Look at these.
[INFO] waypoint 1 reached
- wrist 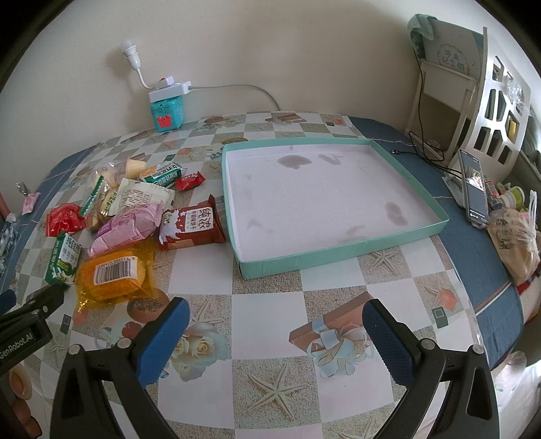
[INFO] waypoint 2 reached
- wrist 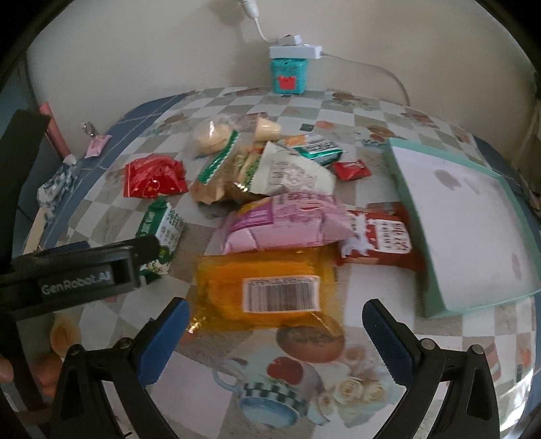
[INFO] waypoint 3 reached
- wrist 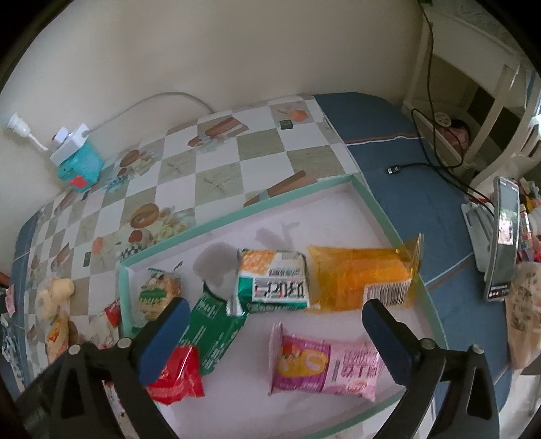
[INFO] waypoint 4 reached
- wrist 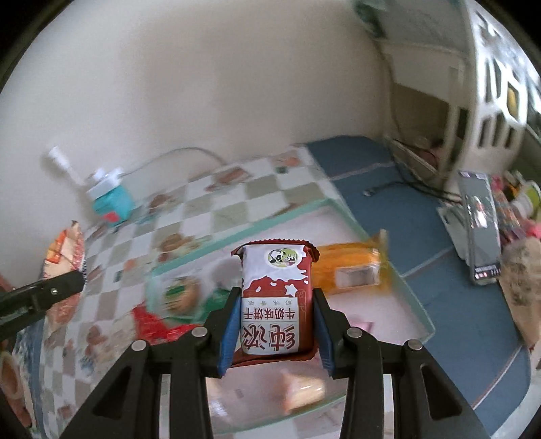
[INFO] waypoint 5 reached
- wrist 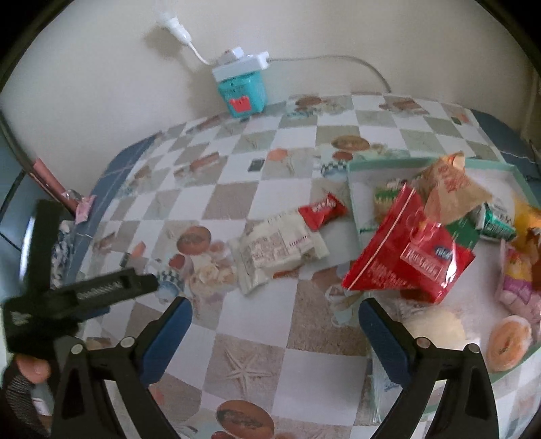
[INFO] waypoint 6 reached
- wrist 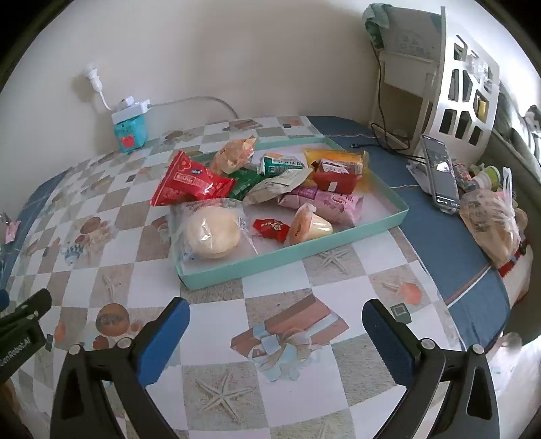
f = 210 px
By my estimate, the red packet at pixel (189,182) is 211 mm from the camera.
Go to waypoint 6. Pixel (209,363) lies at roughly 150 mm from the camera.
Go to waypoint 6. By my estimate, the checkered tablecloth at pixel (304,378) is 142 mm from the camera.
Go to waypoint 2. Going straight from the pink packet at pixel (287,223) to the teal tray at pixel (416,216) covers 127 mm.
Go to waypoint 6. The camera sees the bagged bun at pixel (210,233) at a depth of 188 mm.
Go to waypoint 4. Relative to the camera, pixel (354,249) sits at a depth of 212 mm.
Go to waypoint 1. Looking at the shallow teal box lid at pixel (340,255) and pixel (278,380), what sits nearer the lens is pixel (278,380).
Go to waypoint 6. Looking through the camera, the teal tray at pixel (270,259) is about 201 mm away.
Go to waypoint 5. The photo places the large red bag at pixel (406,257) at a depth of 101 mm.
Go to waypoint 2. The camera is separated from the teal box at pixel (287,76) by 359 mm.
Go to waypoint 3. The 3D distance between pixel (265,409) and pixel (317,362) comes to 83 mm.
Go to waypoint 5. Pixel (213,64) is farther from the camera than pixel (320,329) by 150 mm.
